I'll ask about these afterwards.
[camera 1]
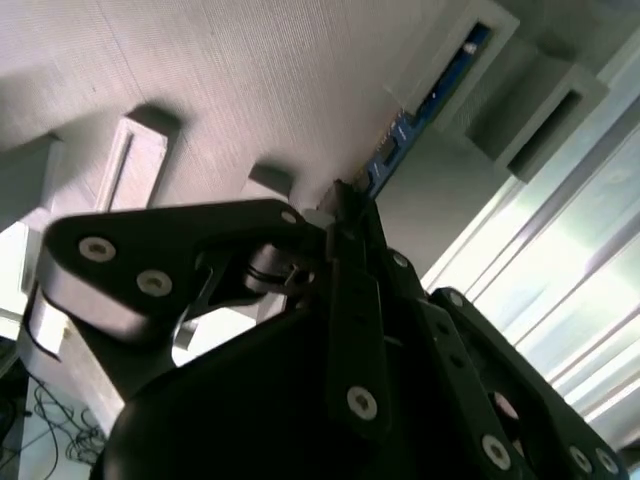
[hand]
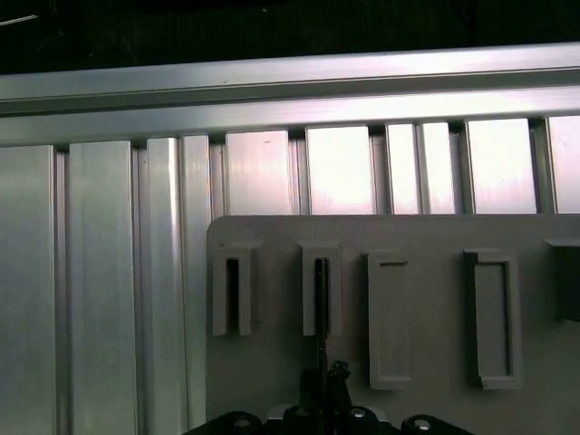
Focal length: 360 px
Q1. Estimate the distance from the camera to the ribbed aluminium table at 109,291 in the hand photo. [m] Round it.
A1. 0.17 m

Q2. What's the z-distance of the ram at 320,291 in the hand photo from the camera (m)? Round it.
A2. 0.14 m

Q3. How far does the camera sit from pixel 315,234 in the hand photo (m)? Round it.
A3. 0.17 m

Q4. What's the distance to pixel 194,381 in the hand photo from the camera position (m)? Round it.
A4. 0.17 m

